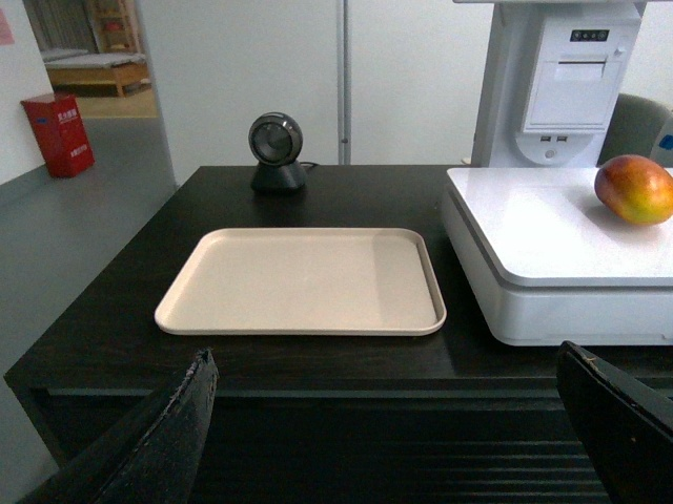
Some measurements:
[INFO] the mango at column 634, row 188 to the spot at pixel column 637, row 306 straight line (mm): 124
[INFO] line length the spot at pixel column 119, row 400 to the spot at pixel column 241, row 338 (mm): 121
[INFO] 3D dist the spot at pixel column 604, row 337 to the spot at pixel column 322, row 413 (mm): 260
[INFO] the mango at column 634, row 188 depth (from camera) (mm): 411
